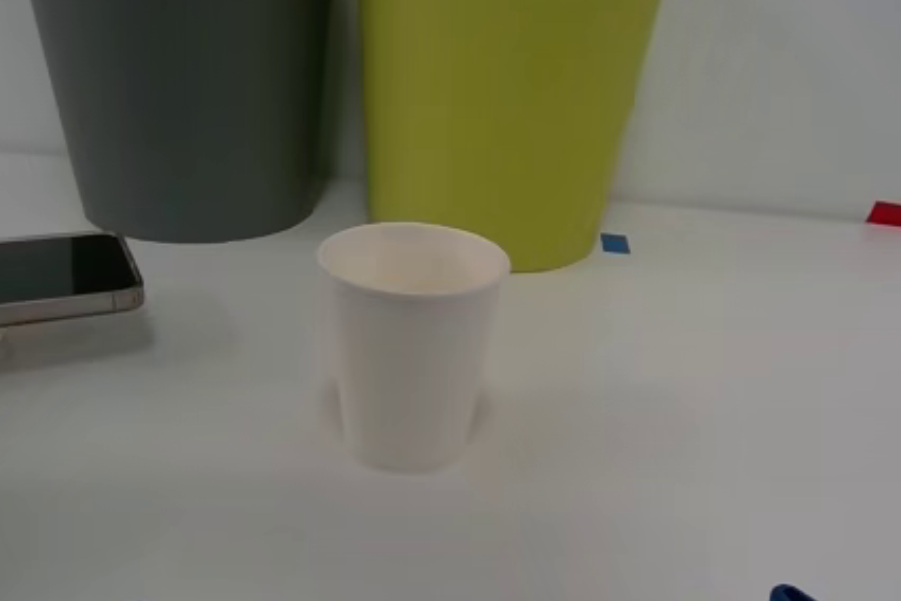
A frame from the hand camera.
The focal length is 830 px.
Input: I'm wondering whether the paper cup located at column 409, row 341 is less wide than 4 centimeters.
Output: No.
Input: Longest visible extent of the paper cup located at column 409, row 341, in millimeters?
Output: Around 101 millimeters.
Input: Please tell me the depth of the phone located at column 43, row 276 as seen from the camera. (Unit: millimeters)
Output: Around 377 millimeters.
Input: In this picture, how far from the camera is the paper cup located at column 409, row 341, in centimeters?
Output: Around 29.1 centimeters.
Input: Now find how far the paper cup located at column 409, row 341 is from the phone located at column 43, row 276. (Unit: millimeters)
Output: Around 196 millimeters.
